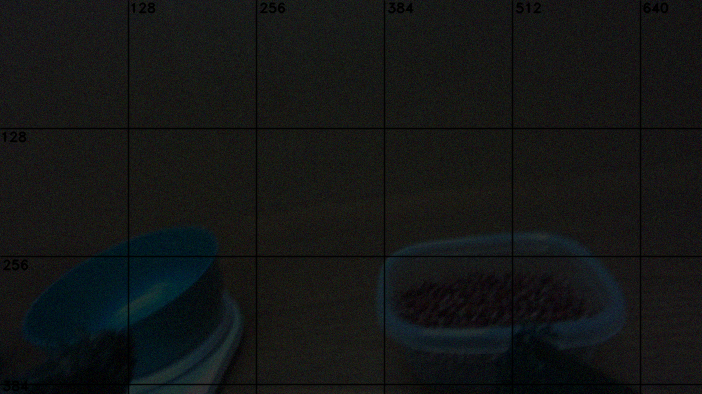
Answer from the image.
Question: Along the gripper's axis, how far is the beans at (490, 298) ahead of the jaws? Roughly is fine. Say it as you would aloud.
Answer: seventeen centimetres

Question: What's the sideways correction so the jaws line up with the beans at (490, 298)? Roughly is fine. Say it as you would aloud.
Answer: right by thirteen centimetres

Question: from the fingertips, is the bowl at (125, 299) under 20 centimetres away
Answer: no

